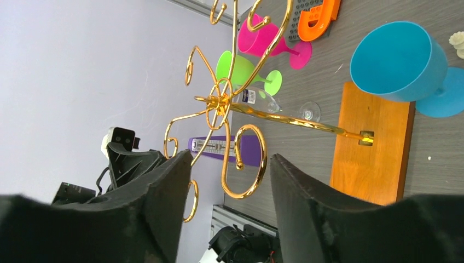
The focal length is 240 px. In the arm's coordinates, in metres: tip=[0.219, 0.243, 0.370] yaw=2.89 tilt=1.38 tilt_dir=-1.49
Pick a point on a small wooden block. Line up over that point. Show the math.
Small wooden block: pixel (369, 167)
Where the gripper would land: (454, 186)
Error right in the image ≈ -0.098 m
Error up in the image ≈ 0.038 m
Image right, in the arm's axes = (cos(yaw), sin(yaw)) = (cos(2.89), sin(2.89)) = (-0.969, 0.249)
Image up, in the arm's axes = (-sin(yaw), cos(yaw)) = (-0.249, -0.969)
Move = error right × image right + error up × image up = -0.098 × (-0.969, 0.249) + 0.038 × (-0.249, -0.969) = (0.086, -0.061) m
Target = tip + move = (0.219, 0.243) + (0.086, -0.061) = (0.305, 0.182) m
Length of the move = √(0.086² + (-0.061)²) = 0.105 m
Lined up to begin with (within 0.02 m)? 0.105 ≥ 0.02, so no
